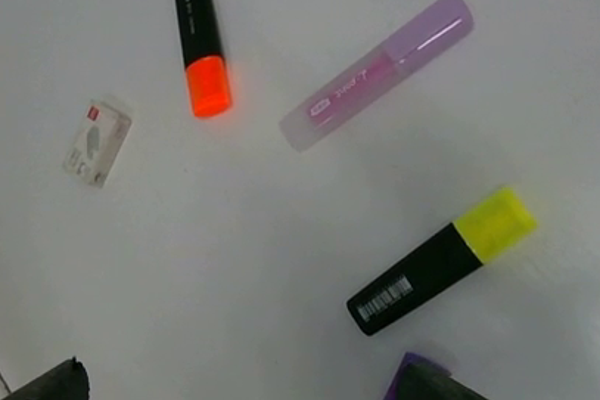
Prompt: Poking the orange-capped highlighter at pixel (207, 78) so it moves away from the image's vertical centre line: left or right side?
Response: right

Prompt: If you traced a finger across the picture starting from its right side, would it hit the orange-capped highlighter at pixel (207, 78) after the yellow-capped highlighter at pixel (499, 222)?
Response: yes

Prompt: Using top-left origin pixel coordinates, which of the orange-capped highlighter at pixel (207, 78) or the yellow-capped highlighter at pixel (499, 222) has the maximum vertical coordinate?
Response: the yellow-capped highlighter

